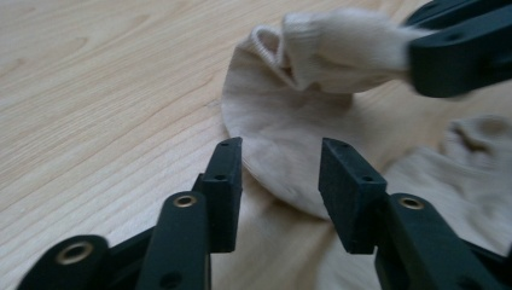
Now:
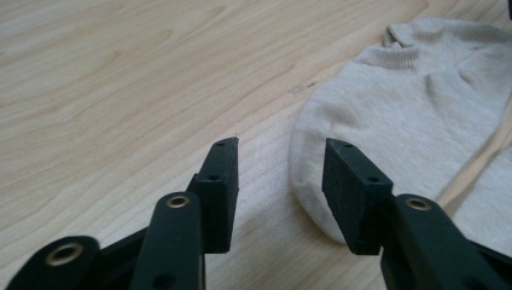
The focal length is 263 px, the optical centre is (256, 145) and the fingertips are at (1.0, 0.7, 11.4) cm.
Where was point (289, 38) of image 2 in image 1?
[210, 50]
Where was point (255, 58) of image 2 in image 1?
[174, 70]
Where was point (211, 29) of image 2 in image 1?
[132, 39]
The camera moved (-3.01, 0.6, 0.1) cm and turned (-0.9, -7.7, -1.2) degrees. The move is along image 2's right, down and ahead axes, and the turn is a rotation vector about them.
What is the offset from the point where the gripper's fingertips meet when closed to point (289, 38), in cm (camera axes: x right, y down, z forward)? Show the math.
Same point in image 1: (210, 50)
Lens distortion: small
With the camera's turn undone = (210, 50) rotated by (0.9, 7.7, 1.2) degrees = (248, 46)
Parallax in x = 248 - 289 = -41 px
Pixels from centre = 248 - 256 = -8 px
Depth = (focal length * move right - pixels from centre * move ahead) / parallax = (263 * (-3.01) - (-8) * 0.1) / (-41) = (-791.63 - (-0.8)) / (-41) = -790.83 / (-41) = 19.3 cm
Right of the camera = (x - centre x) * depth / focal length = (289 - 256) * 19.3 / 263 = 2.4 cm
Down from the camera = (y - centre y) * depth / focal length = (38 - 145) * 19.3 / 263 = -7.9 cm
Offset = (right, down, depth) - fingertips = (2.4, -7.9, 19.3) - (1.0, 0.7, 11.4) = (1.4, -8.6, 7.9) cm
Between the fingers? no
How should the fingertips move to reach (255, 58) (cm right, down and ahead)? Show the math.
Same point in image 1: (174, 70)
Lens distortion: small
With the camera's turn undone = (174, 70) rotated by (0.9, 7.7, 1.2) degrees = (213, 67)
Parallax in x = 213 - 255 = -42 px
Pixels from centre = 213 - 256 = -43 px
Depth = (focal length * move right - pixels from centre * move ahead) / parallax = (263 * (-3.01) - (-43) * 0.1) / (-42) = (-791.63 - (-4.3)) / (-42) = -787.33 / (-42) = 18.7 cm
Right of the camera = (x - centre x) * depth / focal length = (255 - 256) * 18.7 / 263 = -0.1 cm
Down from the camera = (y - centre y) * depth / focal length = (58 - 145) * 18.7 / 263 = -6.2 cm
Offset = (right, down, depth) - fingertips = (-0.1, -6.2, 18.7) - (1.0, 0.7, 11.4) = (-1.1, -6.9, 7.3) cm
Between the fingers? no
